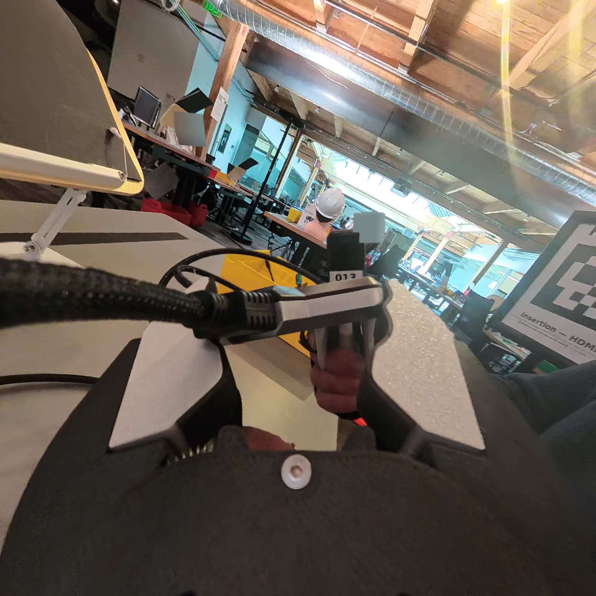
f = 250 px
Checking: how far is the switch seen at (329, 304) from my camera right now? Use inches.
4.0 inches
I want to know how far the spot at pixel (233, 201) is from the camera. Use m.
4.335 metres
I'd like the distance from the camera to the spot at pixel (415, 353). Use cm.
8.0 centimetres
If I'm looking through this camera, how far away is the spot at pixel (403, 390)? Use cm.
6.8 centimetres
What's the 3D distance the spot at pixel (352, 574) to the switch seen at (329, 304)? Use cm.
7.4 centimetres
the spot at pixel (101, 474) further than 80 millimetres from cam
No
